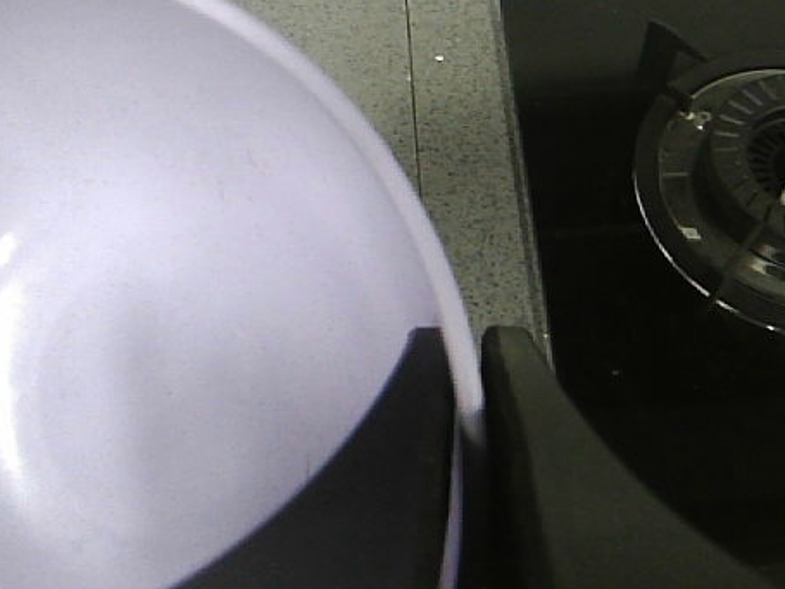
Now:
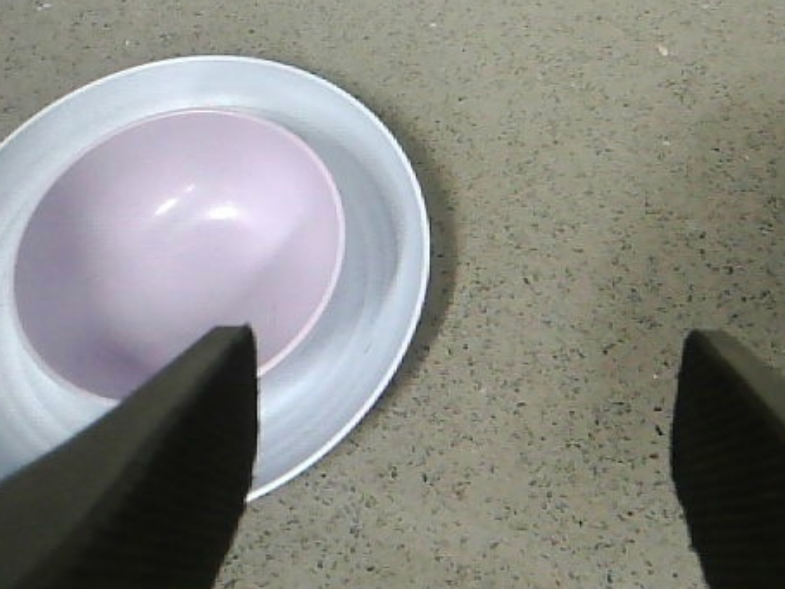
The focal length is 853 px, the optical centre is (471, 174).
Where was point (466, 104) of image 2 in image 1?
hidden
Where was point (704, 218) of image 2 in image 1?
hidden
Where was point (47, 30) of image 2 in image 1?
out of view
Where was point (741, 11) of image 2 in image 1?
[321, 59]
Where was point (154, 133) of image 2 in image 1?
out of view
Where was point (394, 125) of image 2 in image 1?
hidden
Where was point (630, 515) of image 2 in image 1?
hidden
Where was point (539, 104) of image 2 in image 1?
hidden
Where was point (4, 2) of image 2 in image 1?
out of view
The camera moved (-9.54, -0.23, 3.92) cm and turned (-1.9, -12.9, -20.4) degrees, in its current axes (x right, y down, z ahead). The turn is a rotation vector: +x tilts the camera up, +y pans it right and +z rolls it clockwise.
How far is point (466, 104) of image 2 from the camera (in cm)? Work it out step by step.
In image 1: hidden, so can't triangulate
Estimated depth ≈ 45.7 cm
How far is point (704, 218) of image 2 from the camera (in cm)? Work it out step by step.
In image 1: hidden, so can't triangulate
Estimated depth ≈ 41.9 cm
